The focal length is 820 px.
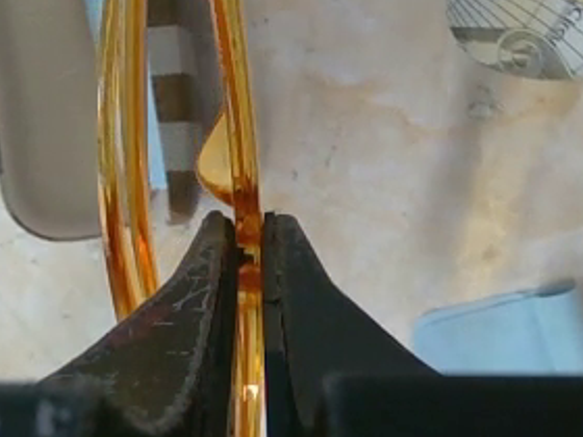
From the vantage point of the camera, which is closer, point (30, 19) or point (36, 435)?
point (36, 435)

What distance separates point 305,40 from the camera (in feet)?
0.998

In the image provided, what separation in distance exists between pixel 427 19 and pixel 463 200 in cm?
6.5

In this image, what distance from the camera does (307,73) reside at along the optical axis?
1.002ft

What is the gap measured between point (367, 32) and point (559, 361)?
13.0 centimetres

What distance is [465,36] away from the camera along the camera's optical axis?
0.251 meters

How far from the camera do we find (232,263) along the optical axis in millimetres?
116

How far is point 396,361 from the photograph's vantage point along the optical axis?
84 mm

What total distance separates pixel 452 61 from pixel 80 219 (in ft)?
0.497

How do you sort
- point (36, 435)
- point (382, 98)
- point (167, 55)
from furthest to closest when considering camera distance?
point (382, 98)
point (167, 55)
point (36, 435)

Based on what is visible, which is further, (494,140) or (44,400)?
(494,140)

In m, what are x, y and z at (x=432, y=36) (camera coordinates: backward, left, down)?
(-0.285, -0.050, -0.065)

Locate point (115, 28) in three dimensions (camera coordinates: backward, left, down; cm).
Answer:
(-13.2, 2.9, -3.2)

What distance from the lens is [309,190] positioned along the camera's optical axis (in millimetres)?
310

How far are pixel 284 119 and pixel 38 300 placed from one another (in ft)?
0.469

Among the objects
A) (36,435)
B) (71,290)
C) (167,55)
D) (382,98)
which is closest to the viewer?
(36,435)

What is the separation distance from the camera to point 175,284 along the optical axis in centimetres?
10.7

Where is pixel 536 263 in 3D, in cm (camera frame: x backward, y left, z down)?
(-28.0, -8.2, 1.5)

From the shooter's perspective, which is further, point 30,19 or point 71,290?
point 71,290

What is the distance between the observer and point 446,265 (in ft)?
0.959

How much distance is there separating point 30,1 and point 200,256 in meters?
0.234

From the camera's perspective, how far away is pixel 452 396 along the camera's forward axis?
1.38 inches

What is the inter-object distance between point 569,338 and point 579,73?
0.279ft
